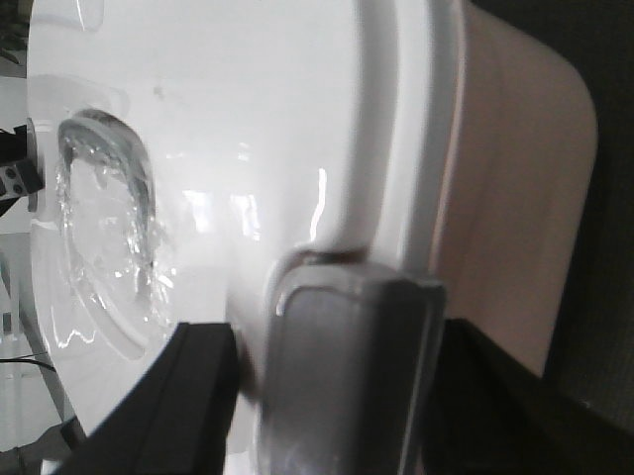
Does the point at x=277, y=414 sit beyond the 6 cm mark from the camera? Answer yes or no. Yes.
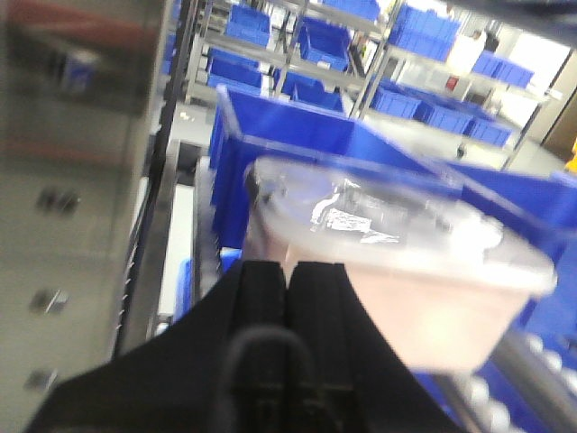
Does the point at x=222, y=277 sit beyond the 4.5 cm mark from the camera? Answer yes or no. Yes.
